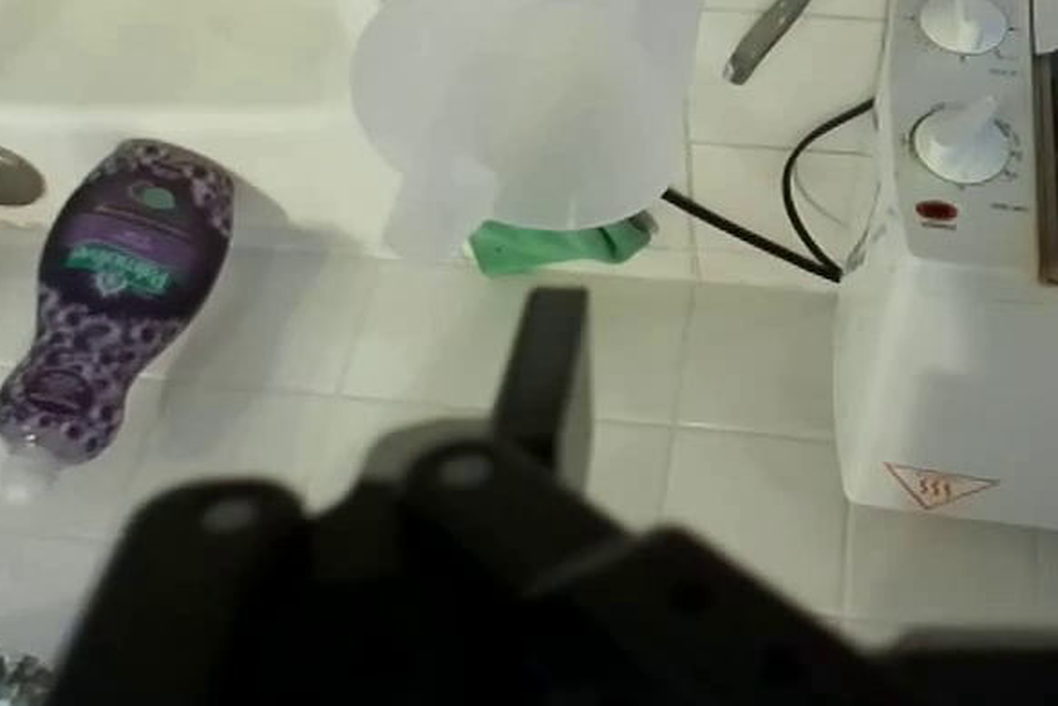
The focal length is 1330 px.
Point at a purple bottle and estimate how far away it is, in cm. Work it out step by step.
Location: (138, 247)
Edges: (12, 496), (185, 151)
Apparent size = √((185 − 12)² + (496 − 151)²) = 386 px
Actual size ≈ 23.3 cm
Distance = focal length × actual size / apparent size = 1330 × 23.3 / 386 = 80.3 cm
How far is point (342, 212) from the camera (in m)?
0.906
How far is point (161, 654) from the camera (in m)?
0.092
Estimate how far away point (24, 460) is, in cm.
75.6
